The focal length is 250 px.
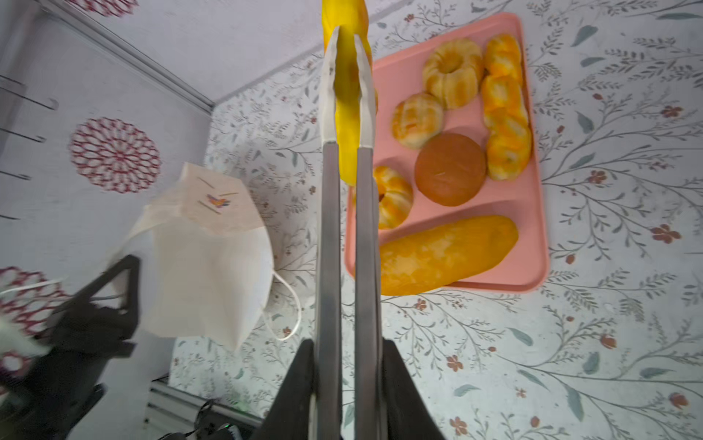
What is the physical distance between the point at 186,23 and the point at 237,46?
0.107m

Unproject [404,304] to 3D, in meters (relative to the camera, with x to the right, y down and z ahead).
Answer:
(0.080, 0.122, 0.356)

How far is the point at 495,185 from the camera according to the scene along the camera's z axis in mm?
328

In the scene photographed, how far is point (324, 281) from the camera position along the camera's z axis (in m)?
0.079

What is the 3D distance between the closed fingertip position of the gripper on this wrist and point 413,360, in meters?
0.289

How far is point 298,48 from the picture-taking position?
24.22 inches

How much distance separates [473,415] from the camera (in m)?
0.289

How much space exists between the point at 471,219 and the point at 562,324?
0.464 ft

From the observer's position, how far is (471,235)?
0.937 ft

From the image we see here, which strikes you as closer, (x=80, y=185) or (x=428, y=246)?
(x=428, y=246)

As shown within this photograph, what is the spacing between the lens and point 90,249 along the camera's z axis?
1.747ft

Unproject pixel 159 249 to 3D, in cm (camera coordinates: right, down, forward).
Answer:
(-24.8, 4.3, 31.9)

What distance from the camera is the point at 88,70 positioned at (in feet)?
1.843

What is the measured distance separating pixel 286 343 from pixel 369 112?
434 mm

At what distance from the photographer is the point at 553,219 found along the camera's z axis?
0.294 metres

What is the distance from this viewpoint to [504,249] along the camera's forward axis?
0.895 feet

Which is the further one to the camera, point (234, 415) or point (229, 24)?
point (229, 24)

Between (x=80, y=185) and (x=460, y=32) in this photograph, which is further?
(x=80, y=185)

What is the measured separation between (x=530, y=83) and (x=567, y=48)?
5.6 cm

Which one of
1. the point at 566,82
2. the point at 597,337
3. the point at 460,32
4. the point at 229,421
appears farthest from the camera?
the point at 229,421

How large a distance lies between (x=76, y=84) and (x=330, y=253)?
80.6 cm

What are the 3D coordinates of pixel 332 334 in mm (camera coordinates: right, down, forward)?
(-5, 34, 73)

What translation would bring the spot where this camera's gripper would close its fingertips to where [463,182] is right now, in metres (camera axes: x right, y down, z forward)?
(0.146, -0.089, 0.218)

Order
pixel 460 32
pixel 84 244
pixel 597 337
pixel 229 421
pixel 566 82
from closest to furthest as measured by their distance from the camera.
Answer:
pixel 597 337 → pixel 566 82 → pixel 460 32 → pixel 229 421 → pixel 84 244

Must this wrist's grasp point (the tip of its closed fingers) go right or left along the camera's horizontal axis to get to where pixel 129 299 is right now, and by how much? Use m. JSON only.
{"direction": "left", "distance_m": 0.259}

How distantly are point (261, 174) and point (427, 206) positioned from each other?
0.390m

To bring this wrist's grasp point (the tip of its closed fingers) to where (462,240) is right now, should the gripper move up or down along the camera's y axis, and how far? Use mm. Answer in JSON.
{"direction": "up", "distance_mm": 22}
